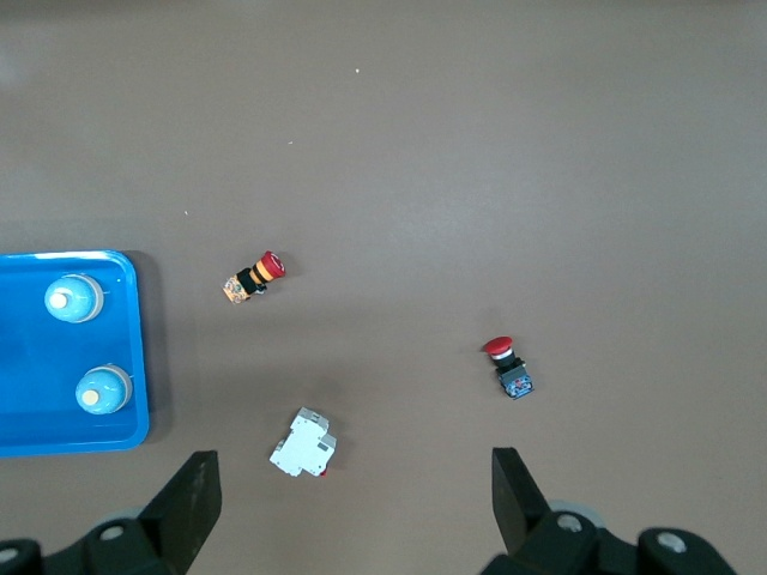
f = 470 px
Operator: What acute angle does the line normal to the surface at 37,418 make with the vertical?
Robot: 3°
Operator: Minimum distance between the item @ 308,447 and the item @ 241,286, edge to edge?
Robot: 0.161 meters
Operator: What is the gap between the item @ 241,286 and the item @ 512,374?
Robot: 0.281 meters
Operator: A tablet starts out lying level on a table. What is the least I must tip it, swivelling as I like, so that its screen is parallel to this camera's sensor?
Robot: 4°
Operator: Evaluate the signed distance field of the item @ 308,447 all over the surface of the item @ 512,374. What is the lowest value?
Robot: 0.228 meters
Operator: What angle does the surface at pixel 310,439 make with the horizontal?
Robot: 3°
